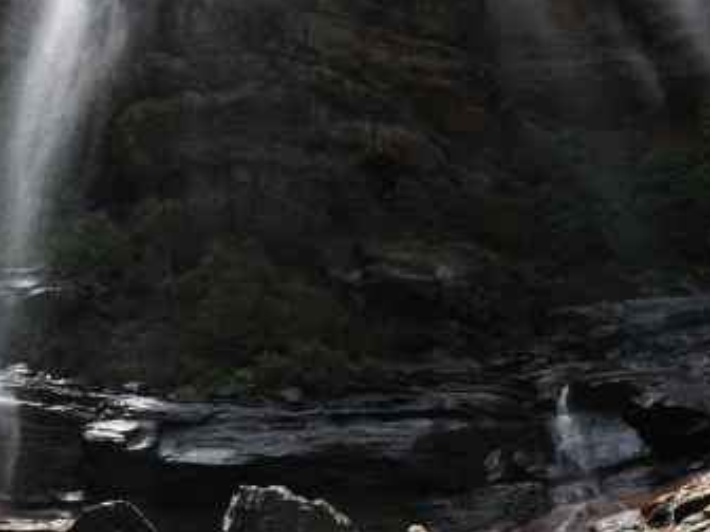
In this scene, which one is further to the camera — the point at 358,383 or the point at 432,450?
the point at 358,383

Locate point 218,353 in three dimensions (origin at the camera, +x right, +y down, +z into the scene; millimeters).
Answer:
(-3010, 1935, 19248)

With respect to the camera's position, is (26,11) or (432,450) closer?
(432,450)

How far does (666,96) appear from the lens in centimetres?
3260

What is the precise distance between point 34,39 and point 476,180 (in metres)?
16.2

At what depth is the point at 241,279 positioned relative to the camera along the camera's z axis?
20.7 meters

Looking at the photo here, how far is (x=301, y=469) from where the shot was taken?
14164 mm

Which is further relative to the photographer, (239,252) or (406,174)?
(406,174)

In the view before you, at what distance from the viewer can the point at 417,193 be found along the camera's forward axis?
25.3 m

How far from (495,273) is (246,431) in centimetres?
1032

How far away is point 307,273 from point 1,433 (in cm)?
976

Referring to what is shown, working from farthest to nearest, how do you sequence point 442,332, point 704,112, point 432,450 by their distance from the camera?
point 704,112 > point 442,332 > point 432,450

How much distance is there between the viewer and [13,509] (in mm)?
13393

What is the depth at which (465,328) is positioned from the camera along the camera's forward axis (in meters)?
21.3

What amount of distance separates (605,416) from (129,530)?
9.81 metres

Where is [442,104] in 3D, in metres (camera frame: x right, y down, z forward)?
(2.66, -4.99, 28.00)

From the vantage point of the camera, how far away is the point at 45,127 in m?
28.0

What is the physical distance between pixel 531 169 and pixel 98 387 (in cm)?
1683

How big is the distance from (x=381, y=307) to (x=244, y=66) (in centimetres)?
810

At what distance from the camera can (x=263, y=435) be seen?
48.5ft

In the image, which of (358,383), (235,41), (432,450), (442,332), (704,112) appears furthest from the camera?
(704,112)

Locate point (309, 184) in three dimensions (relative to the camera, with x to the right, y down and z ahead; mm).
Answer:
(-1249, -2192, 23955)

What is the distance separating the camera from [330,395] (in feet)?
57.0
